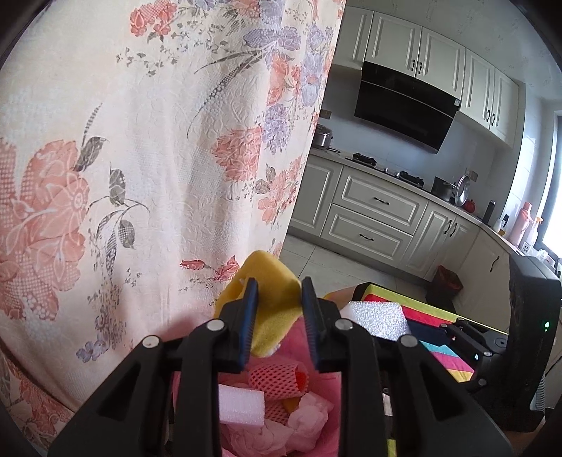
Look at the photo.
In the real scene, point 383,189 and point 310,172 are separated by 2.0 ft, point to point.
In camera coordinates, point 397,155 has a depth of 5.9 ft.
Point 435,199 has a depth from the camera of 4.4 ft.
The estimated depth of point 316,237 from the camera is 6.1 ft.
